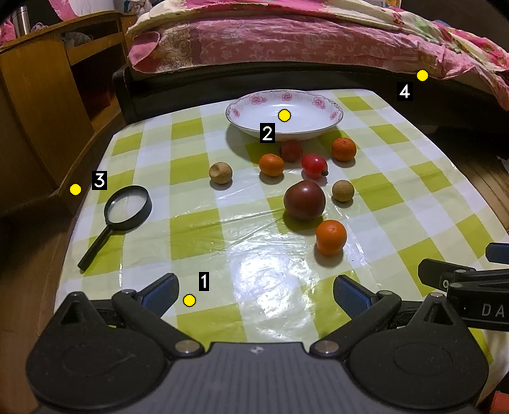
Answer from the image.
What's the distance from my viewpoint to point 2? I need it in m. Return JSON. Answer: {"result_m": 0.378}
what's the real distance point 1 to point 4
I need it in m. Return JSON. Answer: {"result_m": 0.731}
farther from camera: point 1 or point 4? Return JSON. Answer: {"result": "point 4"}
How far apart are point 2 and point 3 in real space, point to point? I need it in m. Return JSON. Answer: {"result_m": 0.724}
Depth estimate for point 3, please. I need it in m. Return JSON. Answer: {"result_m": 0.636}
